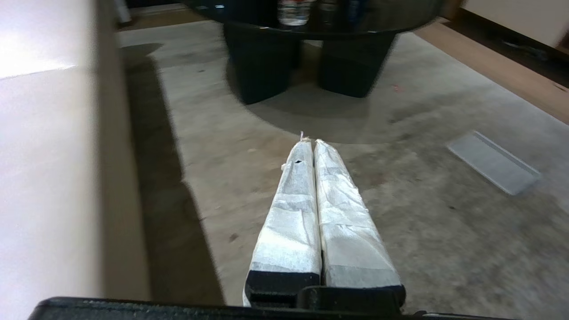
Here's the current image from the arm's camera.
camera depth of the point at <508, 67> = 156 cm
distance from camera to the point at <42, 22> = 71 cm
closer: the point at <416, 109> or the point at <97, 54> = The point at <97, 54>
